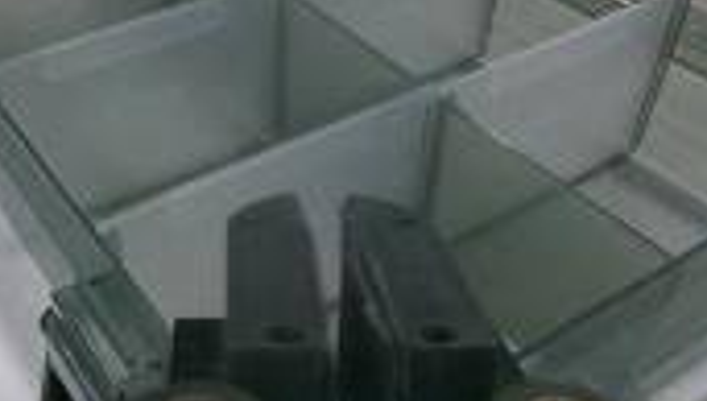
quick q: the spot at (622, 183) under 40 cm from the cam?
Yes.

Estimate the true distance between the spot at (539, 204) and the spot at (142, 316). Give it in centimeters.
6.8 cm.

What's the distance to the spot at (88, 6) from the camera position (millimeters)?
208 mm.

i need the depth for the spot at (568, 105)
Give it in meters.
0.178 m.

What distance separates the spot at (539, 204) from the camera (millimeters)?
140 mm.

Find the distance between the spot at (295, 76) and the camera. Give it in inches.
7.3 in.

